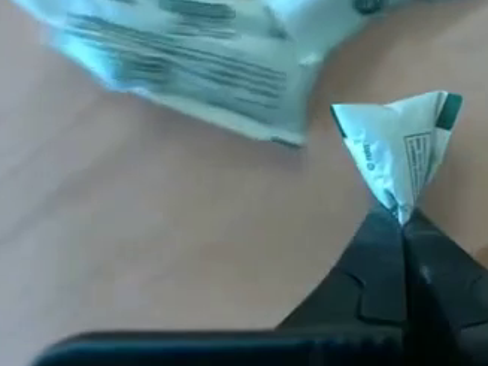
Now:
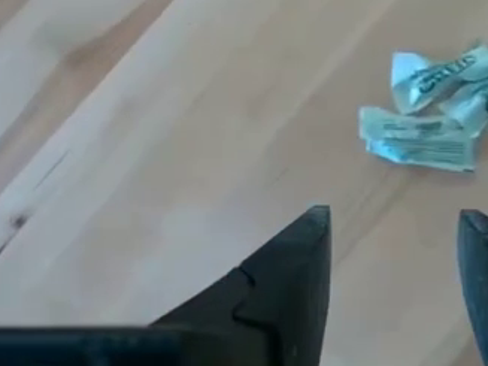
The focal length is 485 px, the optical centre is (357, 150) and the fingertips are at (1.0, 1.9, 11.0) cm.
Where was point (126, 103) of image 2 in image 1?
out of view
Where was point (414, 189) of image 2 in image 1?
[147, 159]
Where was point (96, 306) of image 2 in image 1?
out of view
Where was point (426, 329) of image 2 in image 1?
out of view
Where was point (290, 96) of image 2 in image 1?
out of view
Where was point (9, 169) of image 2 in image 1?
out of view
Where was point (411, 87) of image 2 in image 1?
out of view
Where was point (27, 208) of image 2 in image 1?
out of view
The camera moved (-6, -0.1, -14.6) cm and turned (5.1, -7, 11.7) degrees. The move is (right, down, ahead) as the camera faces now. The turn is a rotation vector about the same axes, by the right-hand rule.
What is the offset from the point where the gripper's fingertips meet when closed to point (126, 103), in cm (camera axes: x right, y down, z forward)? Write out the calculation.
Same point in image 1: out of view, so can't triangulate
Estimated depth ≈ 25.2 cm
Right of the camera = (x - centre x) * depth / focal length = (126 - 357) * 25.2 / 485 = -12.0 cm
Down from the camera = (y - centre y) * depth / focal length = (103 - 150) * 25.2 / 485 = -2.4 cm
Offset = (right, down, depth) - fingertips = (-12.0, -2.4, 25.2) - (1.0, 1.9, 11.0) = (-13.0, -4.3, 14.2) cm
Would the fingertips close on that exact spot? no
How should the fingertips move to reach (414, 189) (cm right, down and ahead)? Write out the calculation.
Same point in image 1: (147, 159)
Lens distortion: small
With the camera's turn undone = (147, 159) rotated by (-5.1, 7, -11.7) degrees = (222, 236)
Parallax in x = 222 - 414 = -192 px
Pixels from centre = 222 - 357 = -135 px
Depth = (focal length * move right - pixels from centre * move ahead) / parallax = (485 * (-6) - (-135) * (-14.6)) / (-192) = (-2910 - 1971) / (-192) = -4881 / (-192) = 25.4 cm
Right of the camera = (x - centre x) * depth / focal length = (414 - 357) * 25.4 / 485 = 3.0 cm
Down from the camera = (y - centre y) * depth / focal length = (189 - 150) * 25.4 / 485 = 2.0 cm
Offset = (right, down, depth) - fingertips = (3.0, 2.0, 25.4) - (1.0, 1.9, 11.0) = (2.0, 0.1, 14.4) cm
Would the fingertips close on that exact spot? no
